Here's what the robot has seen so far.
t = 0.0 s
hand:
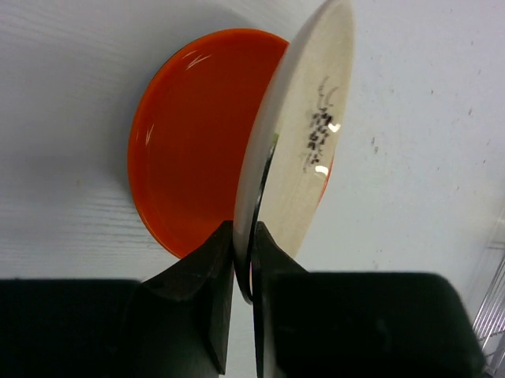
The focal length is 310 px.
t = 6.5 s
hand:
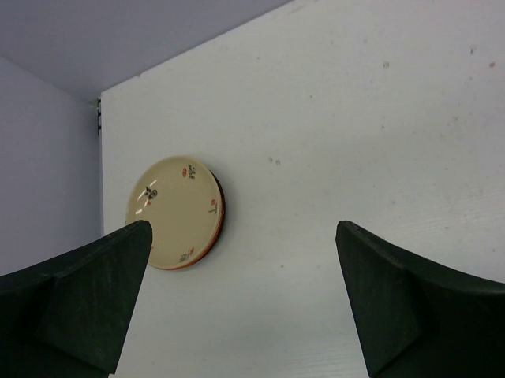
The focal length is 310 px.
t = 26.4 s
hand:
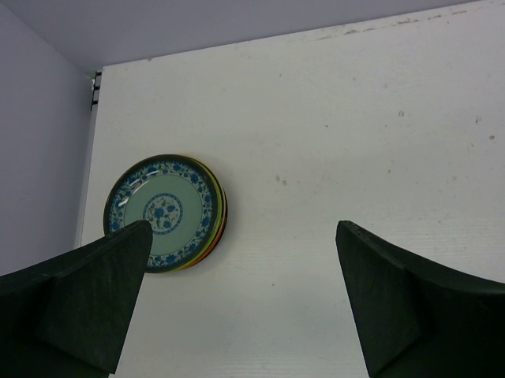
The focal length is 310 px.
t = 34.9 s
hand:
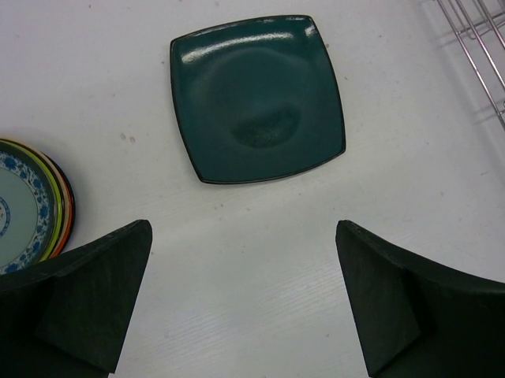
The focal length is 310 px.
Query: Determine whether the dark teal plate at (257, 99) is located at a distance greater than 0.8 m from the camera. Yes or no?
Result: No.
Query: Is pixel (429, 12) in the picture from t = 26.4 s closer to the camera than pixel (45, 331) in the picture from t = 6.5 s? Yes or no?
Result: No.
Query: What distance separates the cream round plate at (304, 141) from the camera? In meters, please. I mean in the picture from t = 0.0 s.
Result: 0.196 m.
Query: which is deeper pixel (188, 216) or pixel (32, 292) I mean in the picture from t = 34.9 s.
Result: Pixel (188, 216).
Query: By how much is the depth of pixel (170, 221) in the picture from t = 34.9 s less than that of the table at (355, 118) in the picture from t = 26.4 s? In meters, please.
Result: 0.065 m.
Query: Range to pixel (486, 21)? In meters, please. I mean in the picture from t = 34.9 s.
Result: 0.391 m.
